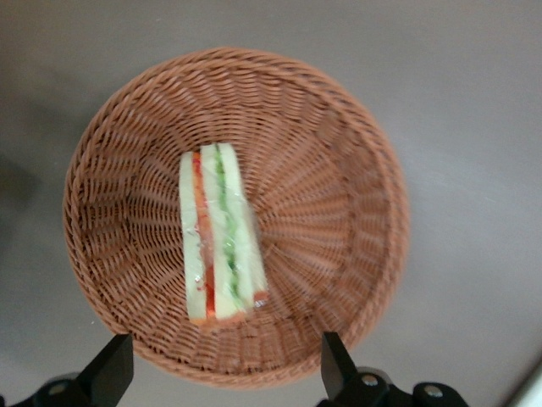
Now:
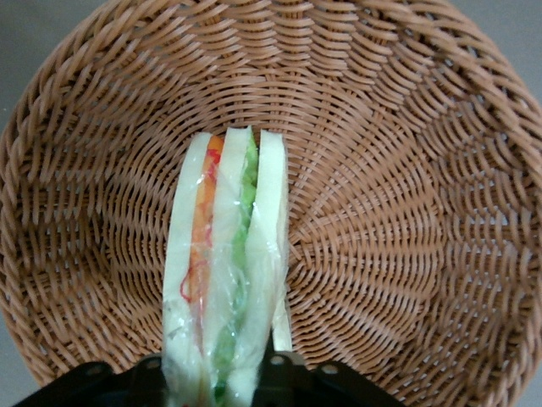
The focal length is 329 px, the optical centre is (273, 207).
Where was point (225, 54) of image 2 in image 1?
[187, 105]
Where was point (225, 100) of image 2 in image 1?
[192, 132]
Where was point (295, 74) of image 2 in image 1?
[232, 109]
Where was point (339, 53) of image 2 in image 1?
[253, 94]
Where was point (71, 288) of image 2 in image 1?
[116, 267]
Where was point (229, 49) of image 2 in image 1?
[188, 102]
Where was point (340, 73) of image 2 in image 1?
[258, 104]
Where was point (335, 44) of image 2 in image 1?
[249, 89]
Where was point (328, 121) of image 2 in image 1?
[258, 134]
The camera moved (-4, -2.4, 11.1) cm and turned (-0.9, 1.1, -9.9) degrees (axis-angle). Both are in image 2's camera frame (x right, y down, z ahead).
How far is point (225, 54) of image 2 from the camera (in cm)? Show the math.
In image 1: (187, 105)
Lens distortion: small
Corrected for the turn = (187, 105) rotated by (0.9, -1.1, 9.9) degrees = (199, 85)
Shift in y = 85 − 54 = 31 px
Pixels from centre = 85 − 207 = -122 px
Depth = (focal length × move down − pixels from centre × move ahead) ÷ shift = (329 × (-2.4) − (-122) × 11.1) ÷ 31 = (-789.6 − (-1354.2)) ÷ 31 = 564.6 ÷ 31 = 18.2 cm
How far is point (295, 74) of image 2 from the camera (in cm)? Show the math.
In image 1: (232, 109)
Lens distortion: small
Corrected for the turn = (232, 109) rotated by (0.9, -1.1, 9.9) degrees = (243, 97)
Shift in x = 243 − 295 = -52 px
Pixels from centre = 243 − 273 = -30 px
Depth = (focal length × move right − pixels from centre × move ahead) ÷ shift = (329 × (-4) − (-30) × 11.1) ÷ (-52) = (-1316 − (-333)) ÷ (-52) = -983 ÷ (-52) = 18.9 cm
